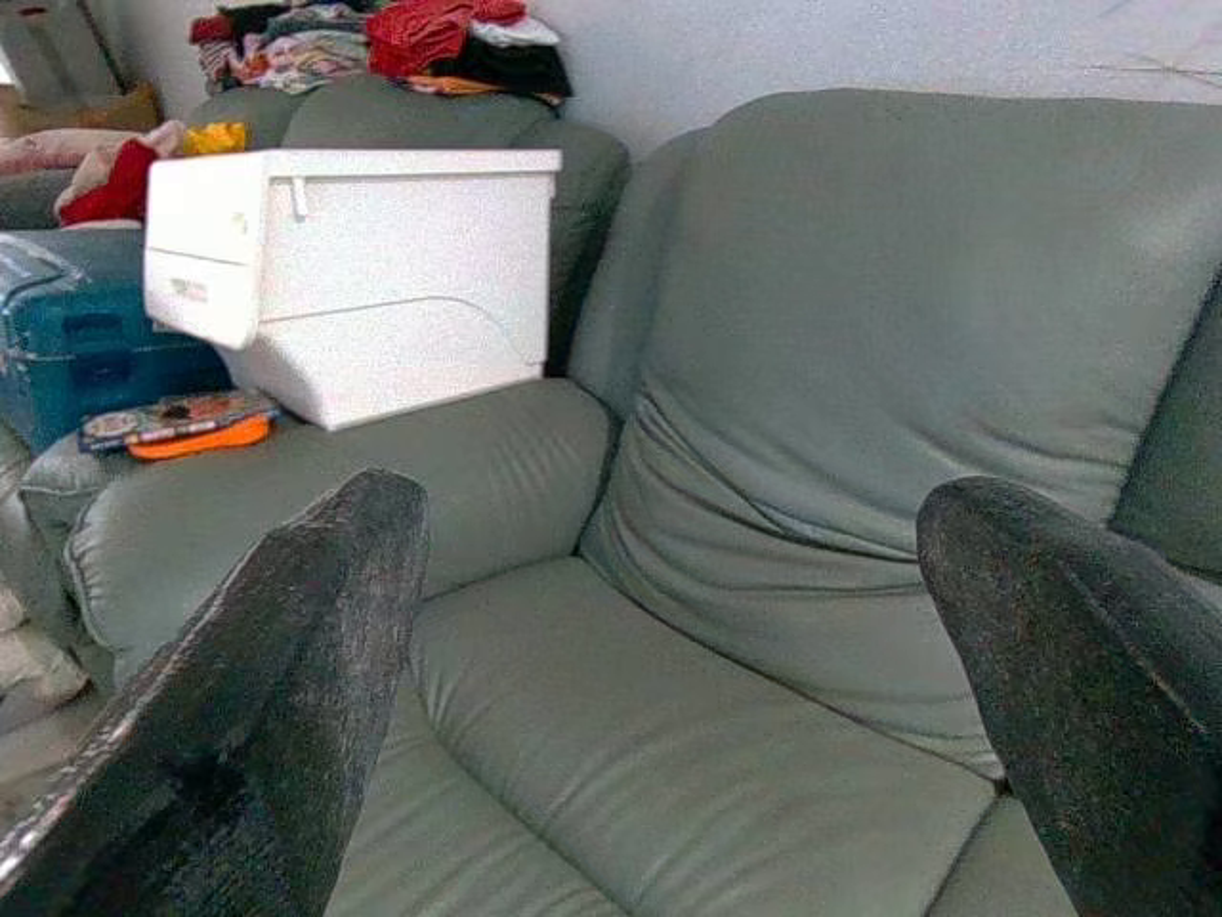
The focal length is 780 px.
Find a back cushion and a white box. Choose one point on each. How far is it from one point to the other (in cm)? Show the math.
Back cushion: pixel (919, 291), depth ≈ 67.2 cm
White box: pixel (363, 285), depth ≈ 81.3 cm
Offset in the image plane ≈ 52.6 cm
Depth offset = 81.3 - 67.2 = 14.1 cm
Straight-line distance = √(offset in the image plane² + depth offset²) = √(52.6² + 14.1²) = 54.5 cm
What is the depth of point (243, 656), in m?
0.062
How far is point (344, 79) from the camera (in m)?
1.339
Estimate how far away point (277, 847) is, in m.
0.063
